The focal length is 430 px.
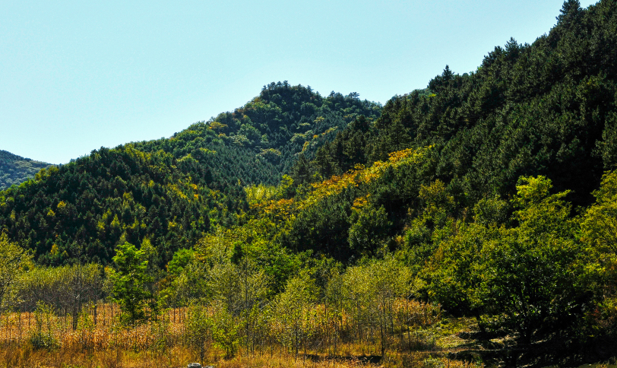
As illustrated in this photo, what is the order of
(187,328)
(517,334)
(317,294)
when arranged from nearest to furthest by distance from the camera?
(187,328) < (517,334) < (317,294)

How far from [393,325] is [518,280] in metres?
19.2

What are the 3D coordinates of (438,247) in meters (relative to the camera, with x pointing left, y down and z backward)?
(-19.99, 9.89, -67.53)

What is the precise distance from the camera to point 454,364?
45.0 metres

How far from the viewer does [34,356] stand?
30943mm

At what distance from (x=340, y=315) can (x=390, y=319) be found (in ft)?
25.3

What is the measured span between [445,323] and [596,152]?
32670 mm

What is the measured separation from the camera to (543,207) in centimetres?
5260

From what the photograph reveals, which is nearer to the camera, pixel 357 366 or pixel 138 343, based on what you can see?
pixel 357 366

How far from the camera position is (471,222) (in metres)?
74.8

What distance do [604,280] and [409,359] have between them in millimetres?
20979

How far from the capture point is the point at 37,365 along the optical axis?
1123 inches

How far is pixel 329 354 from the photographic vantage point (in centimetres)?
5172

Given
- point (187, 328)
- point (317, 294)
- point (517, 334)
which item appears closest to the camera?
point (187, 328)

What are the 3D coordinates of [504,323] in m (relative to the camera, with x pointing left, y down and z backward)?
(-21.29, 15.25, -47.72)

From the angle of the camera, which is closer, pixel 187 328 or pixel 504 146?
pixel 187 328

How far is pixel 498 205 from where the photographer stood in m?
65.3

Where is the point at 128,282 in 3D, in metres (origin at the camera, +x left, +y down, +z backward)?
(28.90, 15.82, -66.53)

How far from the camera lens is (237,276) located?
5227 centimetres

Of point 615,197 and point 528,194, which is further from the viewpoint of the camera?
point 528,194

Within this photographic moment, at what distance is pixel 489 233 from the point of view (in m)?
56.7

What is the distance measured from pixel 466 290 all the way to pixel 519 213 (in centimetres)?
1179

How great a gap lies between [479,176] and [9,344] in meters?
71.1
